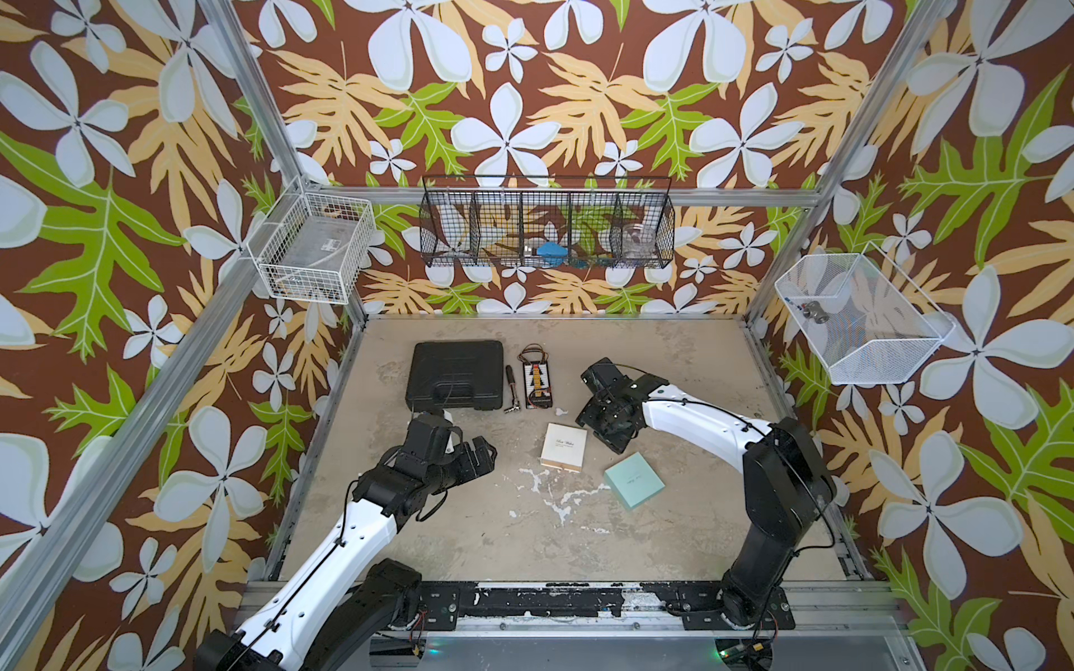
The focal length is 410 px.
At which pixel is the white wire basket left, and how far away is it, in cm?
(312, 247), 86.0 cm
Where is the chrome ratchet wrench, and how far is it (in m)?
(510, 378), 1.079 m
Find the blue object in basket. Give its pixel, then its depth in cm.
(552, 252), 96.6 cm
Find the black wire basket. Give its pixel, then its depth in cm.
(474, 222), 98.6 cm
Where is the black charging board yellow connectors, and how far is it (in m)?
(538, 394), 1.040 m
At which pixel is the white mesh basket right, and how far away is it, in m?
(867, 326), 0.830 m
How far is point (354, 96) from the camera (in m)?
0.807
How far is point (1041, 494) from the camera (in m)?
0.534
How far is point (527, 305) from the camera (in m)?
1.251
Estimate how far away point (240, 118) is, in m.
0.773
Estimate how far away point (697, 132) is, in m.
0.857
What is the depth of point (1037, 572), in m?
0.538
